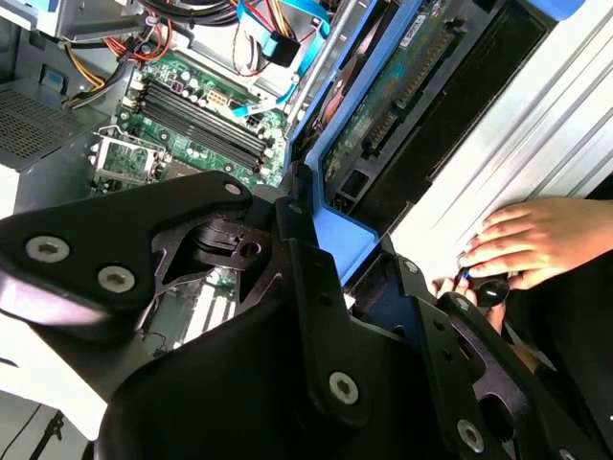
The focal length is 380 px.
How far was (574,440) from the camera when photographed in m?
0.086

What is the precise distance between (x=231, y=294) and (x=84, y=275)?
46.1 centimetres

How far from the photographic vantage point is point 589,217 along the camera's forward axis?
0.417 metres

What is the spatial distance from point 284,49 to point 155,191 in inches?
5.09

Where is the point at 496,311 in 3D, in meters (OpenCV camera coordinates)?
(0.242, 0.106, 0.476)

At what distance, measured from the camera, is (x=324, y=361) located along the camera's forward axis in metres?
0.069

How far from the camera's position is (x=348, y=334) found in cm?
7.8

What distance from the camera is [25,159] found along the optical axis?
0.287 metres

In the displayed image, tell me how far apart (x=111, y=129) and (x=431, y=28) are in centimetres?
37.9

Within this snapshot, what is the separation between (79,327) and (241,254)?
0.052m

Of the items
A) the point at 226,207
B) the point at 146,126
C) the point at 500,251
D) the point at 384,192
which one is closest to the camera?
the point at 226,207

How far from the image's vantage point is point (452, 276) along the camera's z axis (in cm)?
51.7

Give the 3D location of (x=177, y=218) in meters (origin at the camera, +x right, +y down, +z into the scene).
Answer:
(-0.030, -0.002, 0.088)

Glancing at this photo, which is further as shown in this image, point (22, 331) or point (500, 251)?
point (500, 251)

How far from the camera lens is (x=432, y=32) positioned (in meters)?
0.112

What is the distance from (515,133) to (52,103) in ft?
1.594

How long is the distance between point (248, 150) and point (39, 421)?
1.560 m

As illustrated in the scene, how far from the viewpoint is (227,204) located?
0.102 meters

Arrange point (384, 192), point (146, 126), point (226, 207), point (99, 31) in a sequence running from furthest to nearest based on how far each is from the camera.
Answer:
point (146, 126) > point (99, 31) > point (384, 192) > point (226, 207)

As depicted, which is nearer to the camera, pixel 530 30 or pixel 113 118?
pixel 530 30

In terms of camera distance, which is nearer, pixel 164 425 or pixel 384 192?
pixel 164 425

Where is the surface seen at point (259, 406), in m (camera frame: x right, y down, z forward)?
(-0.008, 0.030, 0.063)

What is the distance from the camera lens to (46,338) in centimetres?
6.2
